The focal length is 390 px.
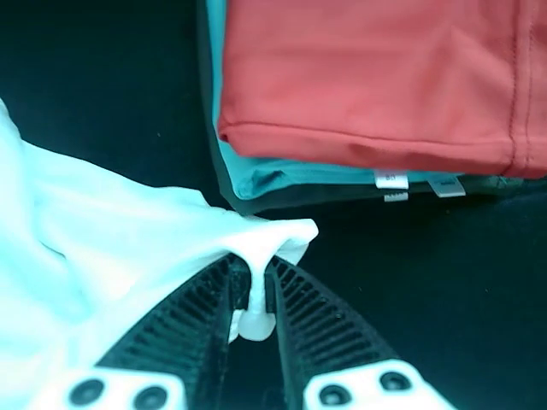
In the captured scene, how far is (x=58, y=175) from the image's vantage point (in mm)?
215

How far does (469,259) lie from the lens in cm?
22.4

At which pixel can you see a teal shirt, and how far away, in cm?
(273, 178), 19.0 cm

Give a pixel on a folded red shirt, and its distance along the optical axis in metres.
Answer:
(376,77), 0.170 metres

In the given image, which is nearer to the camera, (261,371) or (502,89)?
(502,89)

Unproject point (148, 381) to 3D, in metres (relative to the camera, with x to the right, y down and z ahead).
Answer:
(-0.023, 0.034, 0.074)

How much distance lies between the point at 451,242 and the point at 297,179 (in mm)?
107

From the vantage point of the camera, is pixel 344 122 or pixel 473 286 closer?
pixel 344 122

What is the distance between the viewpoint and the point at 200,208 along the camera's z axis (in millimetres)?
206

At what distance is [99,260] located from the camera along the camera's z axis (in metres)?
0.196

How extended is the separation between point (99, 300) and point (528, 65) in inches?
8.76

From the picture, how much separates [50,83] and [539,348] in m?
0.322

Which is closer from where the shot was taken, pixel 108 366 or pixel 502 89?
pixel 108 366

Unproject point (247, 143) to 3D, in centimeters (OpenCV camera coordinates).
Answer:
(-0.9, -2.3, 15.7)

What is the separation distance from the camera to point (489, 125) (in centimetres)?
16.6

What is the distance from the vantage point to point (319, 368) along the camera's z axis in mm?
82

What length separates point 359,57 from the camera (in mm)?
171

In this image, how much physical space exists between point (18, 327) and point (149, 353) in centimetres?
14.7

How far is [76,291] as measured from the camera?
19.6 centimetres
